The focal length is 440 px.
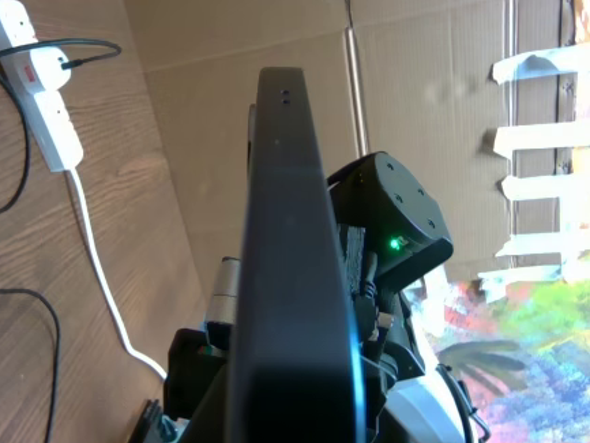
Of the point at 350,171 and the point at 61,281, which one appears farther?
the point at 61,281

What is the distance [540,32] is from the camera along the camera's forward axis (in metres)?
0.883

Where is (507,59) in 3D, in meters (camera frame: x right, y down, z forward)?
(0.412, -0.316, 0.900)

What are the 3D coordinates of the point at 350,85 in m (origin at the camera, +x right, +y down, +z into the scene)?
(0.112, -0.279, 0.924)

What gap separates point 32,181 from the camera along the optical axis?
1.690 ft

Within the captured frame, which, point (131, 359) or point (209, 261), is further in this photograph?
point (209, 261)

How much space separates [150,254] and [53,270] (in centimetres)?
29.4

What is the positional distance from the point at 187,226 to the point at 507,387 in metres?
0.913

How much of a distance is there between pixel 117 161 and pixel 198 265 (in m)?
0.401

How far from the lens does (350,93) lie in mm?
929

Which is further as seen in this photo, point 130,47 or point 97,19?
point 130,47

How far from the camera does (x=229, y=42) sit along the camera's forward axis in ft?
2.969

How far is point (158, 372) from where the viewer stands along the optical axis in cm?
76.9

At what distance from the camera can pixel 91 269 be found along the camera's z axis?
0.618m

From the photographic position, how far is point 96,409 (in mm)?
572

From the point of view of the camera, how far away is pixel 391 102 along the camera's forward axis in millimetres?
933

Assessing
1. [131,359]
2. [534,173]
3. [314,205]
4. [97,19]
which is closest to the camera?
[314,205]

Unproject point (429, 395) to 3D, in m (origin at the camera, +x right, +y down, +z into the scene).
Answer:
(0.104, 0.136, 0.350)

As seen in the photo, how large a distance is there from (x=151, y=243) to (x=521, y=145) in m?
0.777

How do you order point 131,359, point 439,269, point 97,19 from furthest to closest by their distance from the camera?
point 439,269 > point 97,19 > point 131,359

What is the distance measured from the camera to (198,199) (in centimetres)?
102.4

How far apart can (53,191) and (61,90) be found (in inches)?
6.28

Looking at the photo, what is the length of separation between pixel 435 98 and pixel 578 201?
38.7 cm
